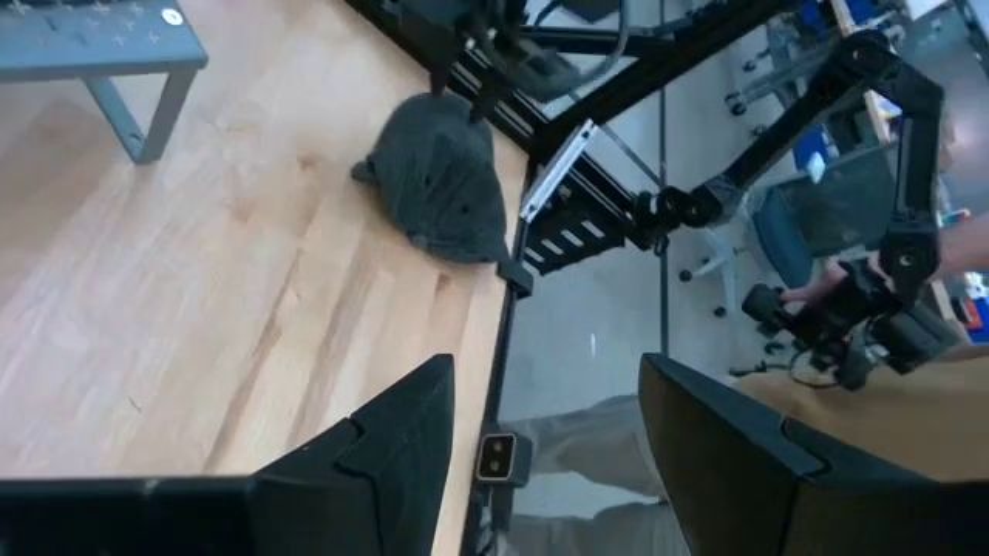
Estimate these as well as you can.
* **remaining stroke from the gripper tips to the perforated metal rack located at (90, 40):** 18 cm
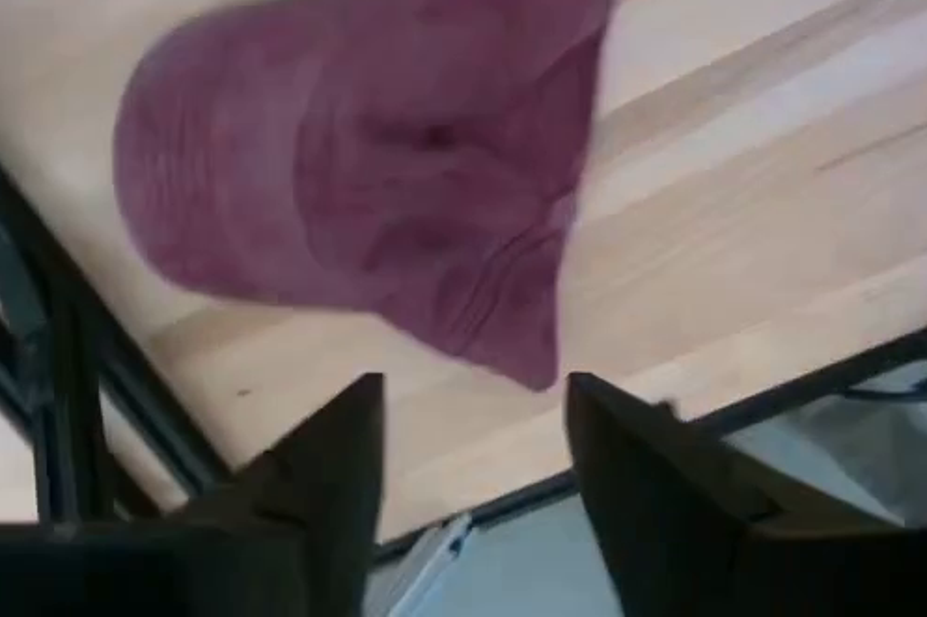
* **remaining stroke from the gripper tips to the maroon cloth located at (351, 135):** 17 cm
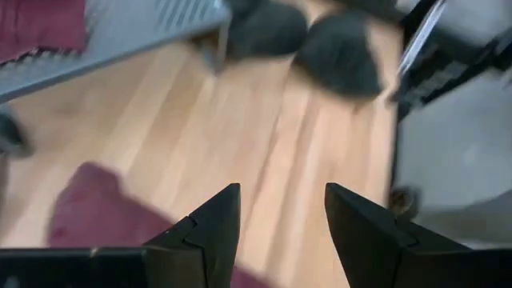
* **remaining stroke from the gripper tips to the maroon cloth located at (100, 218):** 15 cm
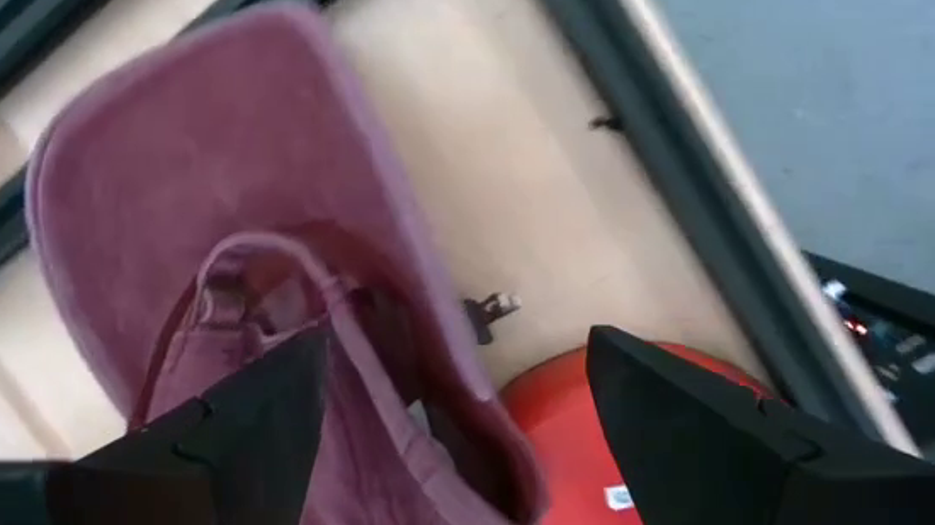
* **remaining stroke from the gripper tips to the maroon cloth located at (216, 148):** 11 cm
